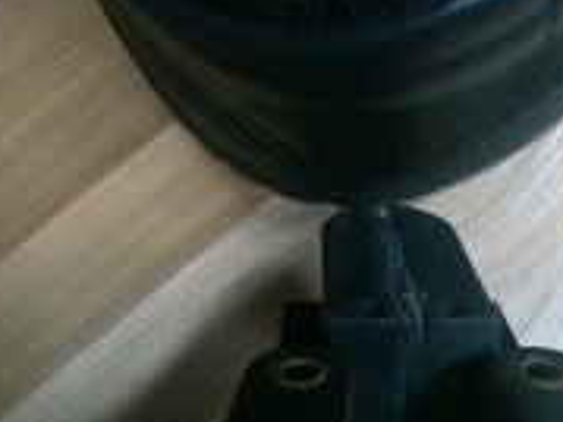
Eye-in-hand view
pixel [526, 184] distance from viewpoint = 127 mm
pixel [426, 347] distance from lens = 77 mm
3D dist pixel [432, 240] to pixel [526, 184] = 43 mm
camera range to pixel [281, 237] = 130 mm
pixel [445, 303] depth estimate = 79 mm
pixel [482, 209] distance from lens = 127 mm
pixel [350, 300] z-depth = 80 mm
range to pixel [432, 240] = 93 mm
